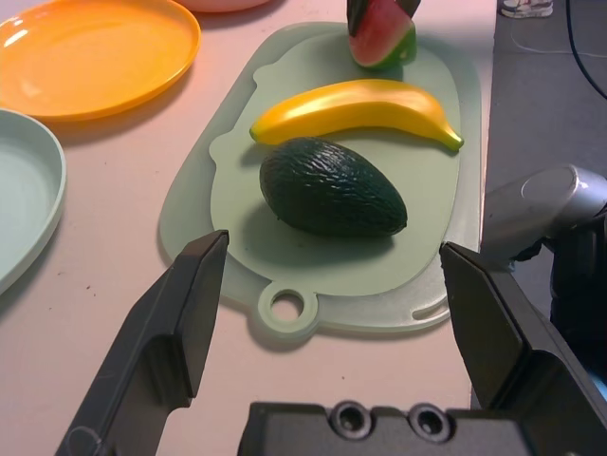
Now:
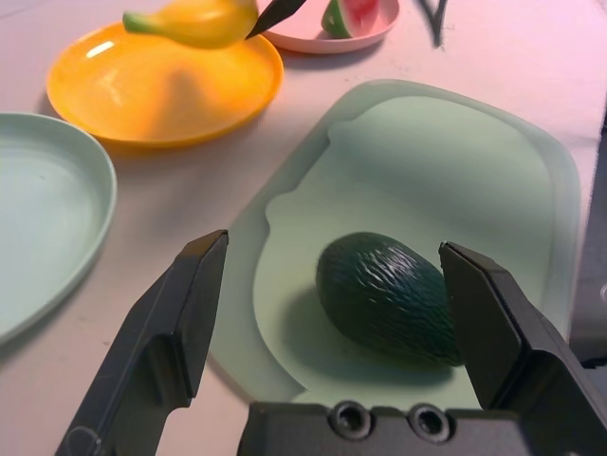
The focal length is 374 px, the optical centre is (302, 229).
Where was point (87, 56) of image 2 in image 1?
[5, 45]
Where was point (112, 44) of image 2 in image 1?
[27, 32]
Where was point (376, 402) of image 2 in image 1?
[332, 276]
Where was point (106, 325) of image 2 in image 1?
[83, 271]
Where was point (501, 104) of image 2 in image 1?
hidden
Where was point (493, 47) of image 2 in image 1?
out of view
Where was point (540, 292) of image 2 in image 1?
[455, 168]
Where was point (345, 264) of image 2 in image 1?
[280, 162]
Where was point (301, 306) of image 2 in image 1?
[255, 219]
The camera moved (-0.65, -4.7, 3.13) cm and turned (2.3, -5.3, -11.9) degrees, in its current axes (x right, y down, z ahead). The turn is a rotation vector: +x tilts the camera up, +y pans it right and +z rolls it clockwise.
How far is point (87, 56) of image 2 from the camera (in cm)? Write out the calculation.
In image 1: (5, 45)
Lens distortion: small
Corrected for the turn = (5, 45) rotated by (-2.3, 5.3, 11.9) degrees = (101, 25)
Shift in y = 25 − 56 = -31 px
Pixels from centre = 25 − 229 = -204 px
Depth = (focal length × move down − pixels from centre × move ahead) / shift = (374 × (-4.7) − (-204) × 3.13) / (-31) = (-1757.8 − (-638.52)) / (-31) = -1119.28 / (-31) = 36.1 cm
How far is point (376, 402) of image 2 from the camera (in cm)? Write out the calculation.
In image 1: (332, 276)
Lens distortion: small
Corrected for the turn = (332, 276) rotated by (-2.3, 5.3, 11.9) degrees = (355, 301)
Shift in y = 301 − 402 = -101 px
Pixels from centre = 301 − 229 = 72 px
Depth = (focal length × move down − pixels from centre × move ahead) / shift = (374 × (-4.7) − 72 × 3.13) / (-101) = (-1757.8 − 225.36) / (-101) = -1983.16 / (-101) = 19.6 cm
